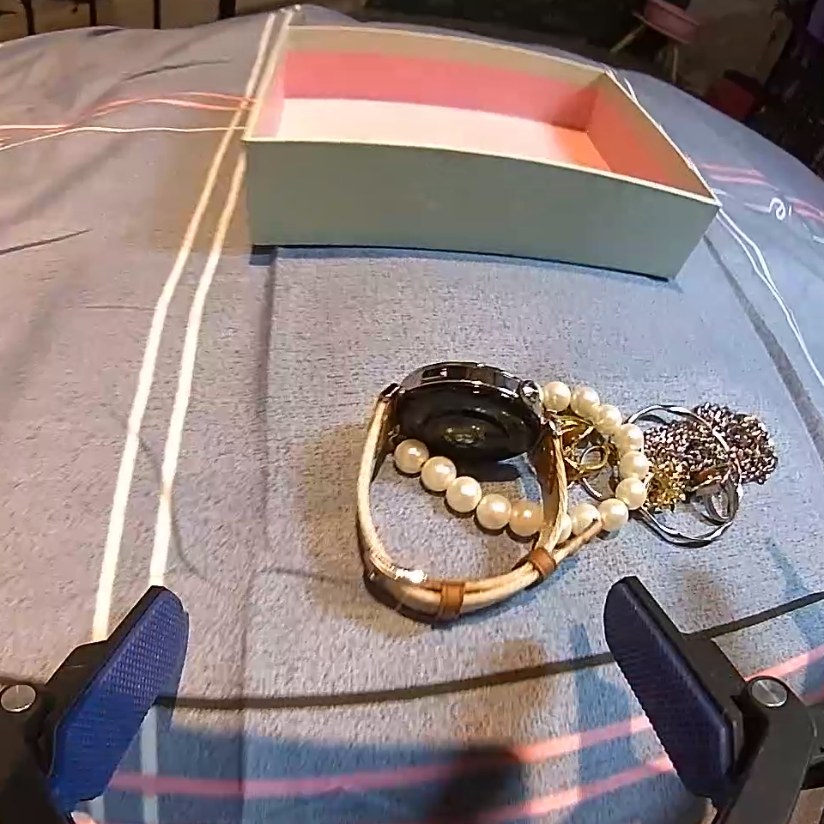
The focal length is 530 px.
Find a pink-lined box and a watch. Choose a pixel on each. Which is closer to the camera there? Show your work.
Pink-lined box: at (497, 172), depth ~ 17.6 cm
Watch: at (473, 413), depth ~ 13.8 cm
Comparison: 13.8 < 17.6
Answer: watch
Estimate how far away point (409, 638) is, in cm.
12.3
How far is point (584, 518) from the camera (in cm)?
14.4
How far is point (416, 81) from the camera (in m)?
0.27
